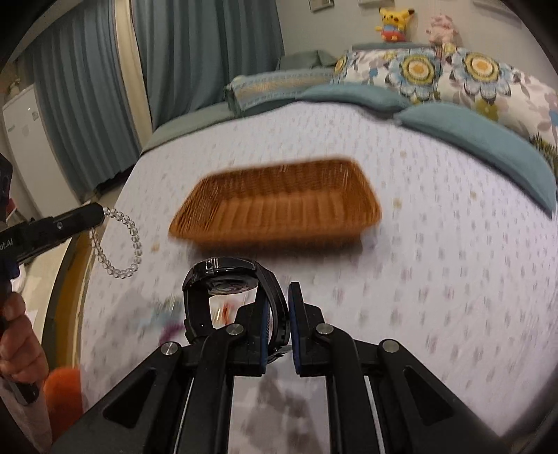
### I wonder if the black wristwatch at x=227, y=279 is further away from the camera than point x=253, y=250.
no

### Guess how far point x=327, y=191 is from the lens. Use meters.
Roughly 0.378 m from the viewpoint.

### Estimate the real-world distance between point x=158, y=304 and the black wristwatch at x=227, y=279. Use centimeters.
Best guess: 19.8 cm.

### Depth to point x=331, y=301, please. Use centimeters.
It's about 22.9 cm away.

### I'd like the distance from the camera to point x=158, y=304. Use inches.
10.0 in or so.

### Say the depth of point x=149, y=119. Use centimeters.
Approximately 163.5 cm.

